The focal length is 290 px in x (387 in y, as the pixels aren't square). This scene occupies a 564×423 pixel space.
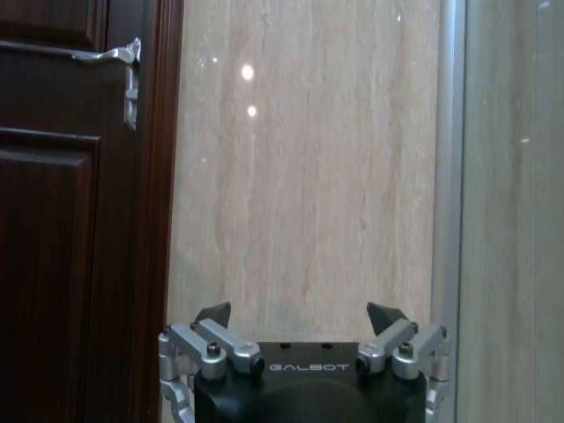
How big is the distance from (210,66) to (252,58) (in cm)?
8.4

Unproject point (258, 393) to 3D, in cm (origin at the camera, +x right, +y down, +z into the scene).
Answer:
(-1.1, 5.5, 11.7)

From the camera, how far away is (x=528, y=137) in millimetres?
632

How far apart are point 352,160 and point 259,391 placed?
20.05 inches

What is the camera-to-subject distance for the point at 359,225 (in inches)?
22.90

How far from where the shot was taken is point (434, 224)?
59.4 centimetres

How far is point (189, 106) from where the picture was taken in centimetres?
54.8

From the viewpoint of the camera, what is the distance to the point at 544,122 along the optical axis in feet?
2.085

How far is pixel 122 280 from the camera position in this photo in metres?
0.621

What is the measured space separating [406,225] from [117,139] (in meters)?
0.644

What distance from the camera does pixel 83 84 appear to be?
24.57 inches

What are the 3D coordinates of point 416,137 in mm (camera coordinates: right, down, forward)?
(278, -125, 602)

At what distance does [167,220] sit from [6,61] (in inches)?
18.71

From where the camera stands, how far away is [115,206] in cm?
62.3

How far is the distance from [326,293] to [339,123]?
0.260 metres

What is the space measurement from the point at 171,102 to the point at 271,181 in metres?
0.216

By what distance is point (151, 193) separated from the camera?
0.513 meters

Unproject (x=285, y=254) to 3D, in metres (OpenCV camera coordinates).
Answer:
(-0.001, 0.057, 0.562)
